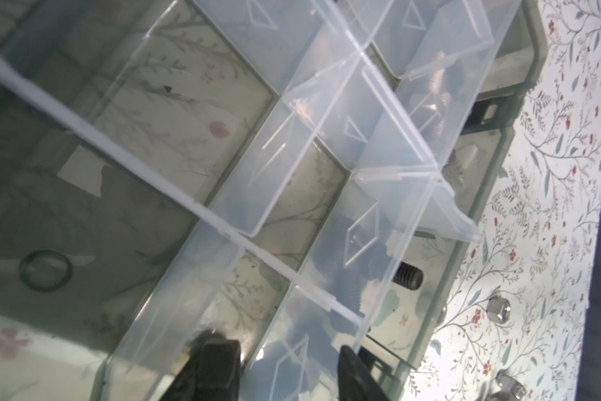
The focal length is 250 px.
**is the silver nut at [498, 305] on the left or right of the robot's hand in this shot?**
right

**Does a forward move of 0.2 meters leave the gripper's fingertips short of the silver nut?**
no

